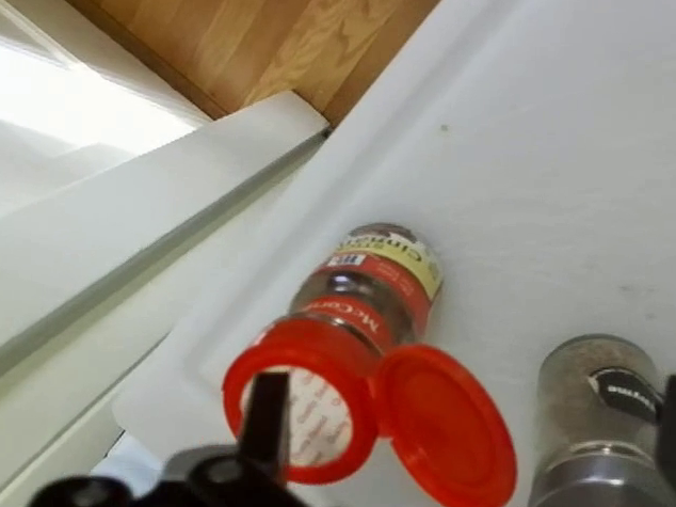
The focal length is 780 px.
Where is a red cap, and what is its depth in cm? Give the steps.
Location: (413, 395)
Edges: (223, 384), (511, 442)
Size in pixels = sqrt((511 - 223)**2 + (442 - 384)**2) = 294 px
Physical size ~ 7.6 cm
Depth = focal length * physical size / size in pixels = 780 * 7.6 / 294 = 20.2 cm
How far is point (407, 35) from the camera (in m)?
1.173
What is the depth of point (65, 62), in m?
1.137
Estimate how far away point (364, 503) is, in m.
0.347
